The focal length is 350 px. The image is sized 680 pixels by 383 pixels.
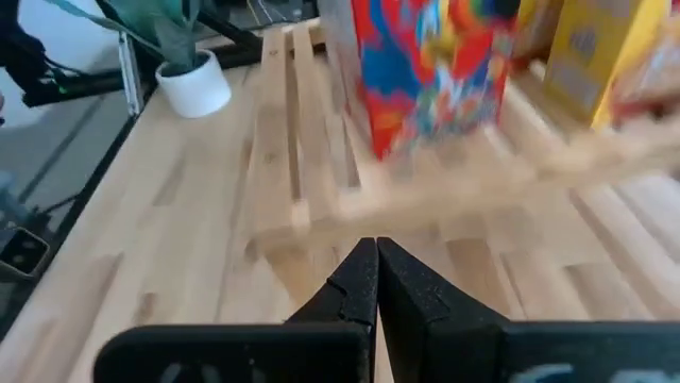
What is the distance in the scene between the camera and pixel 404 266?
8.2 cm

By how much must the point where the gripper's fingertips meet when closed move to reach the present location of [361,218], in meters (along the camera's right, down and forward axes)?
(-0.003, -0.006, 0.058)

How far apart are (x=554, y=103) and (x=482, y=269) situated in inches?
6.78

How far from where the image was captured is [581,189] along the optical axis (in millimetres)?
169

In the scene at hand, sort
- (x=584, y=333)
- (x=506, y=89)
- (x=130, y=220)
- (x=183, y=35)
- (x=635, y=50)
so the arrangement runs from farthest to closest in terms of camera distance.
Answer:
(x=183, y=35)
(x=130, y=220)
(x=506, y=89)
(x=635, y=50)
(x=584, y=333)

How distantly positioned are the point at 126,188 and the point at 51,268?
0.13m

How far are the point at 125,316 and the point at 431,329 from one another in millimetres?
379

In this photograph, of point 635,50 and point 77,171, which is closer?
point 635,50

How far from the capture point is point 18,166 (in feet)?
1.83

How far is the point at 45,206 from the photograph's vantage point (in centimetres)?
46.6

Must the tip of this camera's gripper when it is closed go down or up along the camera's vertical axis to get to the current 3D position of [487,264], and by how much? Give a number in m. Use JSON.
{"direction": "down", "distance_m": 0.048}

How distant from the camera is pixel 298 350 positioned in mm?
35

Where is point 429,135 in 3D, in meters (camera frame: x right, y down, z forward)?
(0.043, -0.030, 0.179)

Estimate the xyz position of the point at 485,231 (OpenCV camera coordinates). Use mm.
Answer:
(138, 38, 343)

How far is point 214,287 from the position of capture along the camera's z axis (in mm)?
346

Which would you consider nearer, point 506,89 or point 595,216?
point 506,89

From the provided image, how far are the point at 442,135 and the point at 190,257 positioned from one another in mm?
312

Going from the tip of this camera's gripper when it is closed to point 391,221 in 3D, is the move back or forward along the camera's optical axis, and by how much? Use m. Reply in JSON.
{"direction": "forward", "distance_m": 0.062}

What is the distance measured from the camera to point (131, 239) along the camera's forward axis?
0.41 metres

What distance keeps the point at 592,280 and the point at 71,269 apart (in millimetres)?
536

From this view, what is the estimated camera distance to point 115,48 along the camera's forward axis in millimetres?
798

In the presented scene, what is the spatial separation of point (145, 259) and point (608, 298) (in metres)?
0.46

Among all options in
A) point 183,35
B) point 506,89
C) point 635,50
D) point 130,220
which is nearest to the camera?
point 635,50

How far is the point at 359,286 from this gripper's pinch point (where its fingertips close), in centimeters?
3.9

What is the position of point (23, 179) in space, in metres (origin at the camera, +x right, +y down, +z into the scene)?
(-0.503, -0.021, 0.529)

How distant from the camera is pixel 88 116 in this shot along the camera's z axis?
2.093ft
